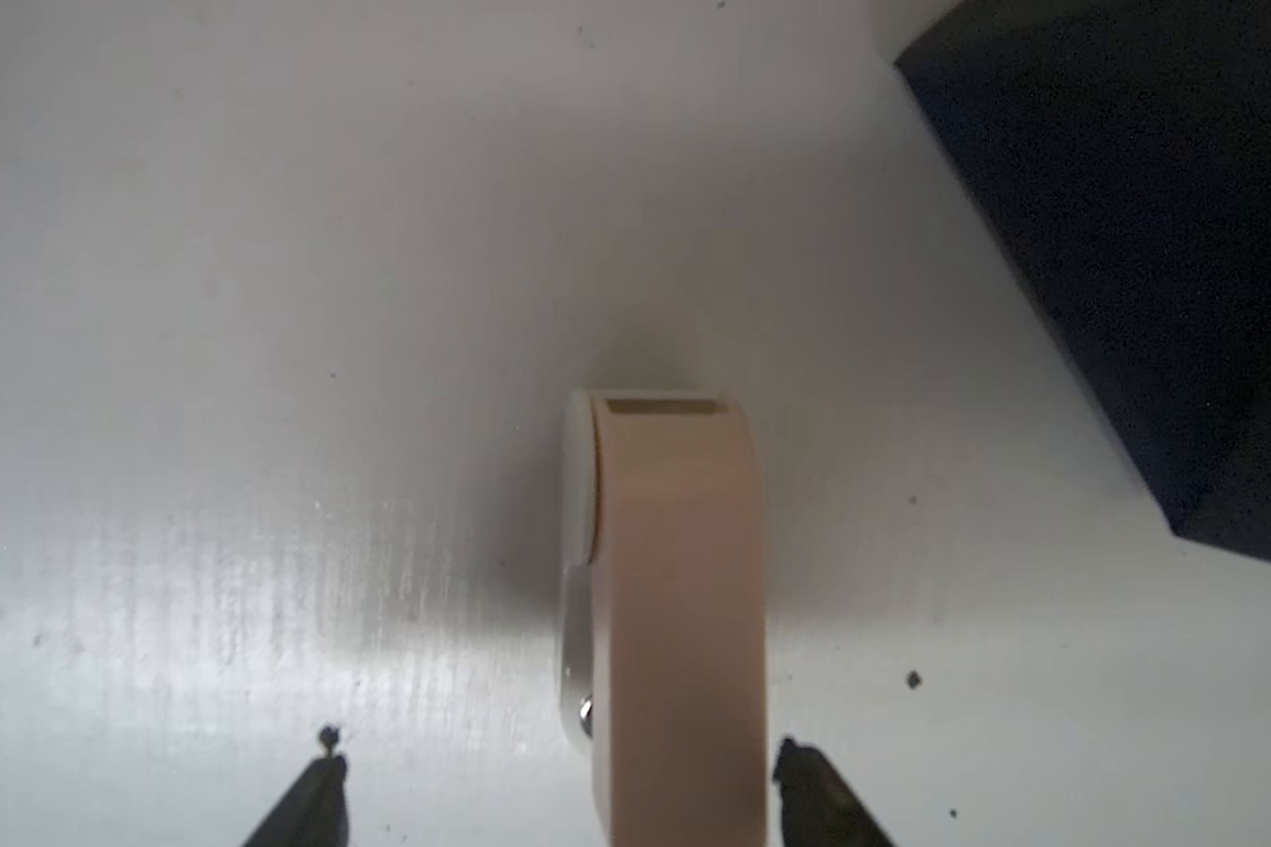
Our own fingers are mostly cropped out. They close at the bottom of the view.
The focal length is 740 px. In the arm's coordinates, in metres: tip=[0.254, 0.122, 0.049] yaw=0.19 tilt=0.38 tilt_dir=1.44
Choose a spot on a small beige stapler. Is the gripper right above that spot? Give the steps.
Small beige stapler: at (675, 649)
Spot straight below the gripper: (528, 642)
Error right in the image ≈ 0.016 m
Error up in the image ≈ 0.017 m
Image right, in the arm's axes = (cos(yaw), sin(yaw)) = (cos(0.19), sin(0.19)) = (0.982, 0.189)
Image up, in the arm's axes = (-sin(yaw), cos(yaw)) = (-0.189, 0.982)
Move = error right × image right + error up × image up = 0.016 × (0.982, 0.189) + 0.017 × (-0.189, 0.982) = (0.012, 0.020) m
Goal = tip + move = (0.254, 0.122) + (0.012, 0.020) = (0.266, 0.142) m
Length of the move = √(0.012² + 0.020²) = 0.023 m
Lined up (within 0.02 m)? 0.023 ≥ 0.02, so no
